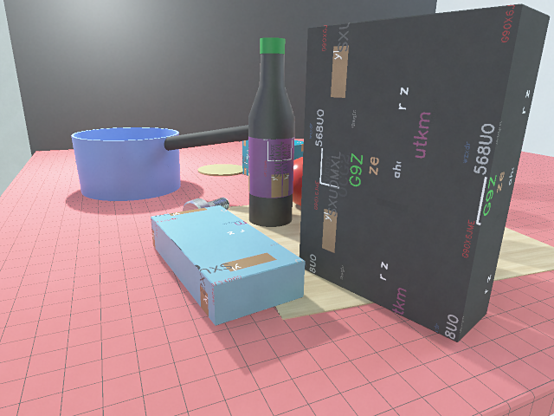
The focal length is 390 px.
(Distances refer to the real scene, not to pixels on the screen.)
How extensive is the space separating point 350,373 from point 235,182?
51.7 centimetres

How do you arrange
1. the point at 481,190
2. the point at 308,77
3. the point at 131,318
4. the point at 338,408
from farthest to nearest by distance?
1. the point at 308,77
2. the point at 131,318
3. the point at 481,190
4. the point at 338,408

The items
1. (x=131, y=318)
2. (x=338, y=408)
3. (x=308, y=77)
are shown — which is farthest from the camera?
(x=308, y=77)

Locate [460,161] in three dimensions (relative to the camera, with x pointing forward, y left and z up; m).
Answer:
(0.262, -0.124, 0.031)

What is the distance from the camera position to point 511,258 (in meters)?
0.433

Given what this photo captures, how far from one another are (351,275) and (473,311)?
0.102 m

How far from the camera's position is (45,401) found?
0.767ft

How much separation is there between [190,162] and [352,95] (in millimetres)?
645

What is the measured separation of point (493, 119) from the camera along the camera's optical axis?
0.242 meters

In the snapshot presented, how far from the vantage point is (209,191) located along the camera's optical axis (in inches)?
26.44

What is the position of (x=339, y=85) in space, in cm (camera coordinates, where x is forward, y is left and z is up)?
(32.1, -5.2, 10.1)

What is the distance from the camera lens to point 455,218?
27.3cm

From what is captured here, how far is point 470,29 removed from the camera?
0.793 ft

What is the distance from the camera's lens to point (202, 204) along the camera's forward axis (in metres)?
0.489

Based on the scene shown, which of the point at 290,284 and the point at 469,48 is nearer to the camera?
the point at 469,48

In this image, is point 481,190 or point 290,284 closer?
point 481,190

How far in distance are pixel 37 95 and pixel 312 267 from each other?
0.924m

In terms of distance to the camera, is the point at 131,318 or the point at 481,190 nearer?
the point at 481,190

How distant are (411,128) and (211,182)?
0.502m

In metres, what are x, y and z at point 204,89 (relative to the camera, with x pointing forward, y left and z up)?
(1.131, 0.210, 0.343)

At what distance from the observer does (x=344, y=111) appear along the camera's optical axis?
12.71 inches

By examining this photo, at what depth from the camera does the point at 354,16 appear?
4.113ft

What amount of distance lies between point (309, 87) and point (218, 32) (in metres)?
0.871
